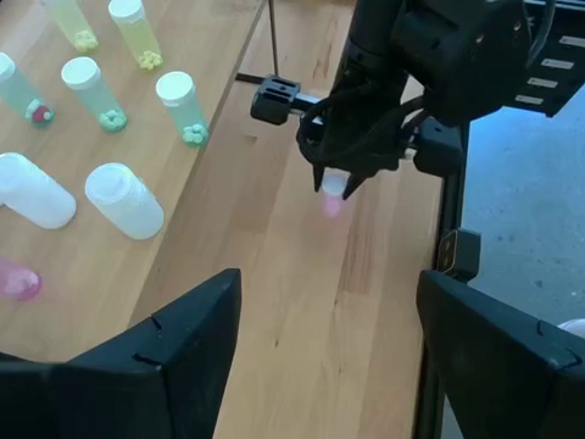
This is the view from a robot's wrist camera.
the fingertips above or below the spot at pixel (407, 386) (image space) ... above
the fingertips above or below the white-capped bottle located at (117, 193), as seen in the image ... below
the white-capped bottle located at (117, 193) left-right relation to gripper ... left
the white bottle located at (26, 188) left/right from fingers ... left: 7.6 inches
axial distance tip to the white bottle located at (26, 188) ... 6.3 inches
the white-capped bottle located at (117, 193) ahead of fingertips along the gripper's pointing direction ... 5.7 inches
